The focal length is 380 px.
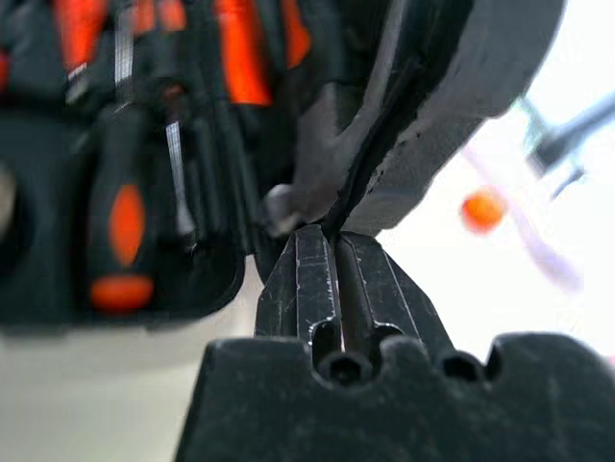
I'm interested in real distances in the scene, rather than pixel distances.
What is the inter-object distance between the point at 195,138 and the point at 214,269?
69mm

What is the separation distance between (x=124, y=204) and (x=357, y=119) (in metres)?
0.105

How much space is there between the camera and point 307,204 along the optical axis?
119 millimetres

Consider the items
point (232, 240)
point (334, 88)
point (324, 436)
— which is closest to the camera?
point (324, 436)

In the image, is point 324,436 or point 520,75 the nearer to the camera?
point 324,436

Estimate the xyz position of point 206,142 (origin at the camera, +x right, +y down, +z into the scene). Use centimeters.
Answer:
(-4.8, -4.1, 18.8)

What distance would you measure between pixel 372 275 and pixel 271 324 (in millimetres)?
23

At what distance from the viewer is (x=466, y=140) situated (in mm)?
84

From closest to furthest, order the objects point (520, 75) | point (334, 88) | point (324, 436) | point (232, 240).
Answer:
1. point (324, 436)
2. point (520, 75)
3. point (334, 88)
4. point (232, 240)

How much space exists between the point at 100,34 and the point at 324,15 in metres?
0.133

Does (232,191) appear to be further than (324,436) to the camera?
Yes

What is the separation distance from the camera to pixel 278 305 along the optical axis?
68 millimetres

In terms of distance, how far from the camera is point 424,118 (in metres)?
0.078

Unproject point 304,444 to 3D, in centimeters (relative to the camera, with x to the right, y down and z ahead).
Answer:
(0.0, 2.7, 4.6)

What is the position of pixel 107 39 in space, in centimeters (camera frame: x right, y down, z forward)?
(-9.9, -9.4, 19.1)

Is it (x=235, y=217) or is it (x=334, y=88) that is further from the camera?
(x=235, y=217)

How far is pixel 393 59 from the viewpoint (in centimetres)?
7.9

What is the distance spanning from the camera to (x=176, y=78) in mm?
193

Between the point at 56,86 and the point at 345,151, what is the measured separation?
14.9cm

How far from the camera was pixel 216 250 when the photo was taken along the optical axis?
16.8 centimetres

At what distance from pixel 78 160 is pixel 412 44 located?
13.9 cm

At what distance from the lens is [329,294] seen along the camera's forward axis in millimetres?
69

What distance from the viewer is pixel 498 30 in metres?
0.071
